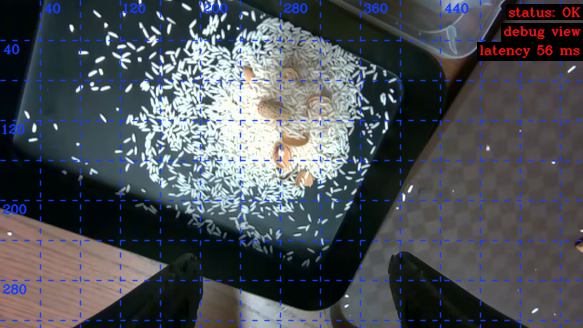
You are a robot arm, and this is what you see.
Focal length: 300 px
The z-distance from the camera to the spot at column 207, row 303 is 9.8 inches.
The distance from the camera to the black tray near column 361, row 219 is 8.8 inches.
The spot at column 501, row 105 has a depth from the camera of 8.6 inches.
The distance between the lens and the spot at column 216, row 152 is 8.5 inches.
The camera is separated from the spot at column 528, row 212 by 9.4 inches.
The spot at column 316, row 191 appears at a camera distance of 8.9 inches.
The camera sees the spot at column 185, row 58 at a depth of 7.9 inches.
